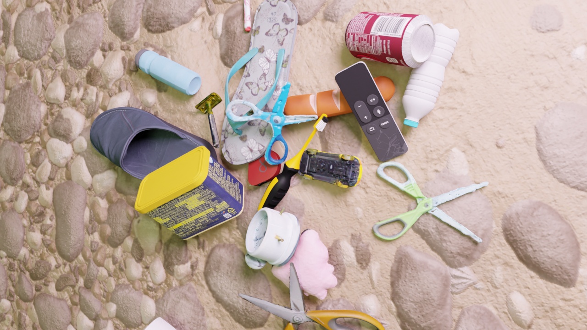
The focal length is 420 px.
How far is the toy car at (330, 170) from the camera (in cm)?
62.9
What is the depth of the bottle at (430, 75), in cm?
56.8
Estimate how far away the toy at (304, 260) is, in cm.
63.8
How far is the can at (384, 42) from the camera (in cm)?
55.5
